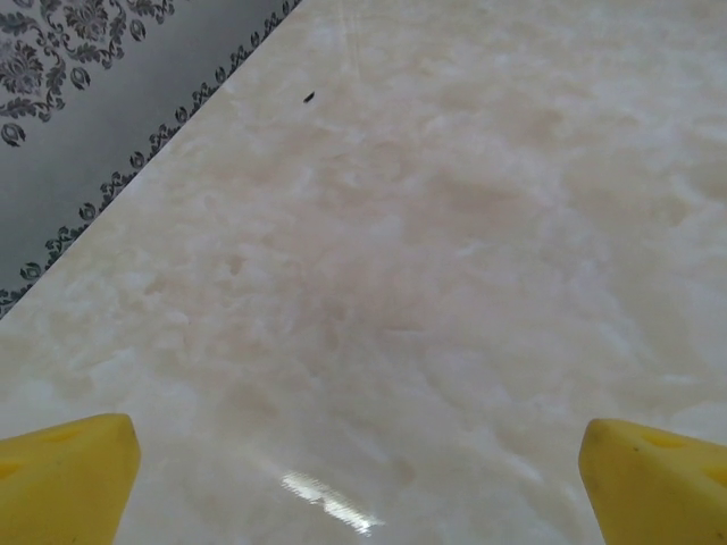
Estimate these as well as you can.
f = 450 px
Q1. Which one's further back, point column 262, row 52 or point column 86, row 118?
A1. point column 262, row 52

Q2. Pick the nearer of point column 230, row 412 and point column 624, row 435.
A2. point column 624, row 435

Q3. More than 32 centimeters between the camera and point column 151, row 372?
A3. no

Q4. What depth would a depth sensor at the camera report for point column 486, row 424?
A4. 20.9 centimeters

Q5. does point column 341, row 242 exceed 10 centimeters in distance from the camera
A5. yes

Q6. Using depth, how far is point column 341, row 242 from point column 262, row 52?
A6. 20.8 centimeters

